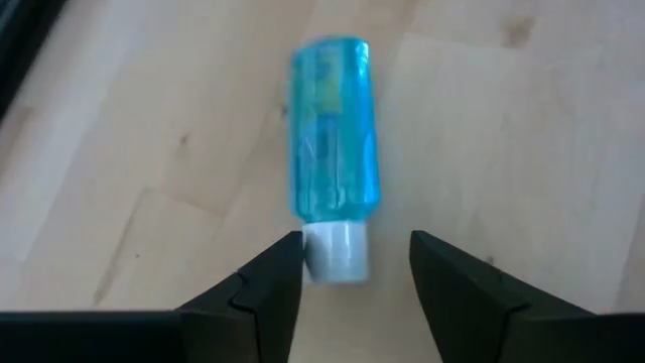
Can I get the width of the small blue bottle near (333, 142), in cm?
3 centimeters
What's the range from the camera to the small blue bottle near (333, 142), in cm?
11 centimeters
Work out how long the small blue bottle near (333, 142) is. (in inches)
3 inches
